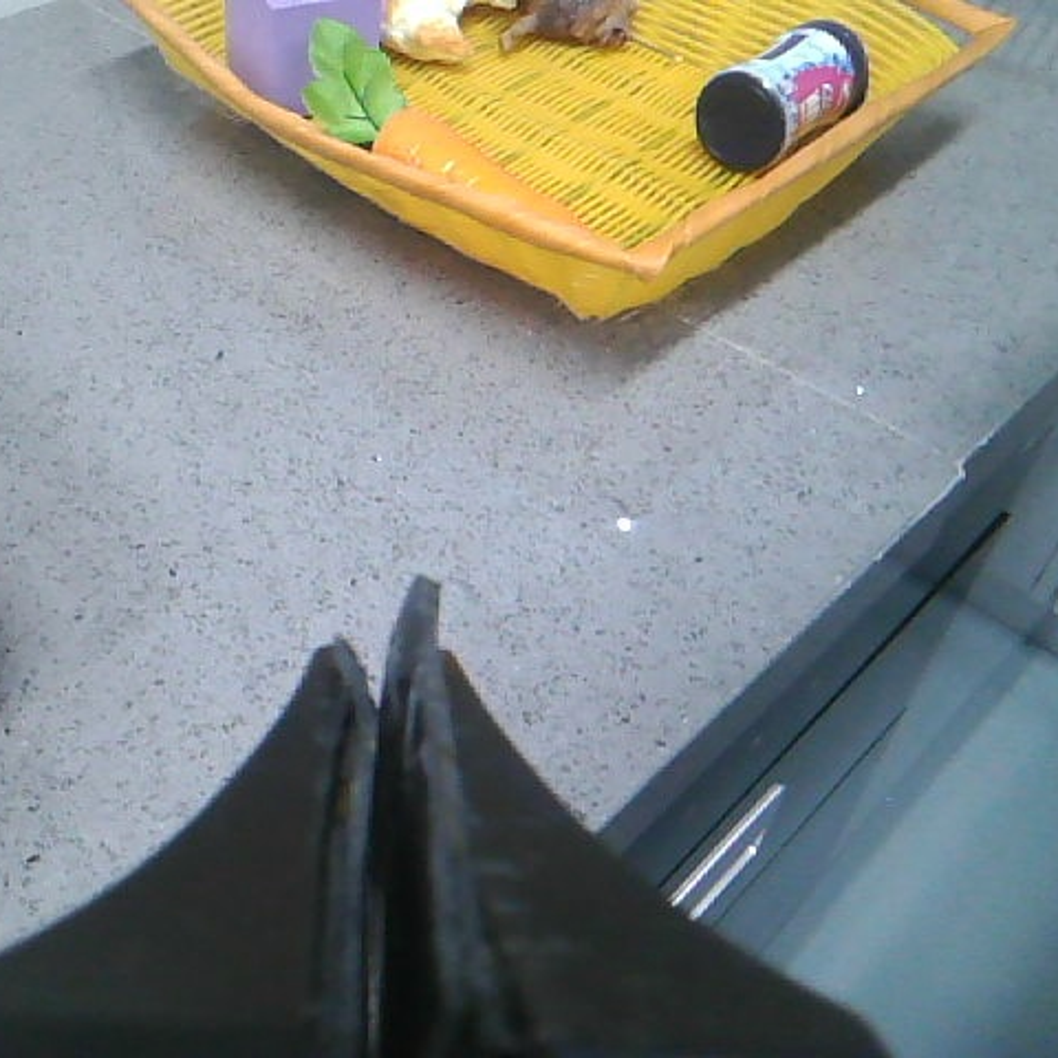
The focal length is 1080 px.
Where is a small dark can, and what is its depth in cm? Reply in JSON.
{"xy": [779, 91], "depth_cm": 48.1}
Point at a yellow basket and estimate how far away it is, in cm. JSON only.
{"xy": [613, 245], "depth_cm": 37.2}
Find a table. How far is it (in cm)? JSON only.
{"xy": [241, 422], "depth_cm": 41.9}
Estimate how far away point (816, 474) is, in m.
0.386
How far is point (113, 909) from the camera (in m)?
0.068
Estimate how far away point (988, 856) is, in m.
1.155
